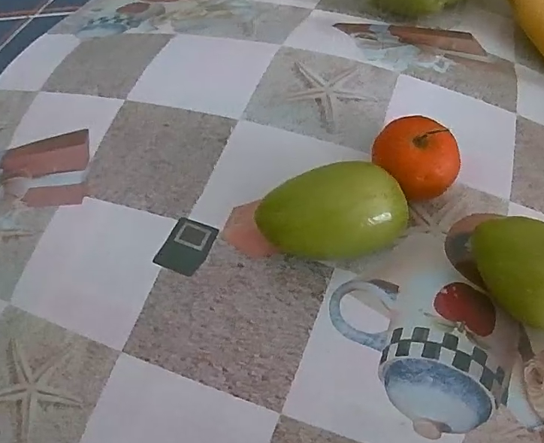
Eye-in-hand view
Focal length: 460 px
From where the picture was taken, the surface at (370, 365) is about 0.161 meters away.
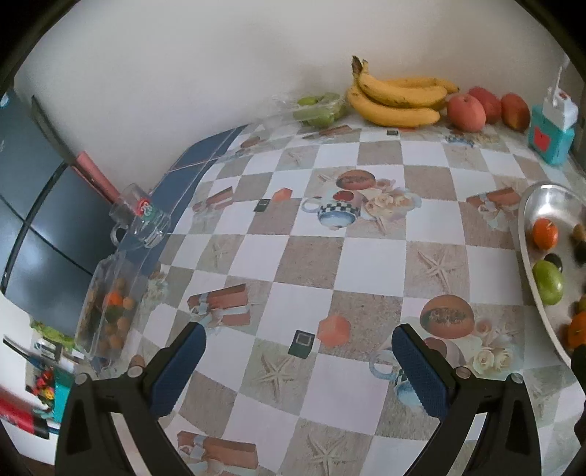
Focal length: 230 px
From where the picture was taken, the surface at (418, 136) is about 0.284 meters away.
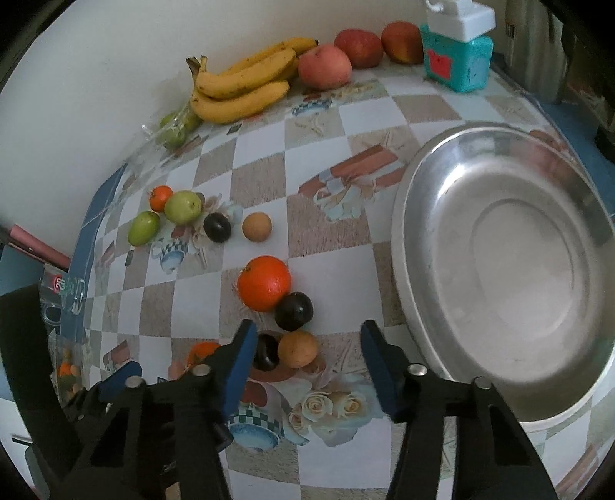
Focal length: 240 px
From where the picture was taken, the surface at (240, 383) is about 0.082 meters away.
